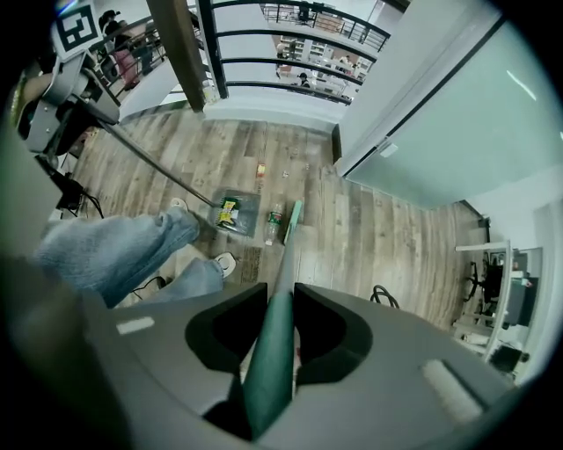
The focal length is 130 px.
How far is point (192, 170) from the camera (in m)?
0.788
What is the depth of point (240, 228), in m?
0.762
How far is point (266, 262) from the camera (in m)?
0.745
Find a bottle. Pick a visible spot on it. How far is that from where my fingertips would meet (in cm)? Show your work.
Where the fingertips would meet: at (273, 283), depth ≈ 10.7 cm
Bottle: at (274, 218), depth ≈ 74.9 cm
Ahead = object depth - fingertip depth = 74.9 - 10.7 = 64.2 cm
Right of the fingertips ≈ -3.0 cm
Down from the fingertips ≈ -7.0 cm
Distance = sqrt(ahead^2 + right^2 + down^2) = sqrt(64.2^2 + (-3.0)^2 + (-7.0)^2) = 64.7 cm
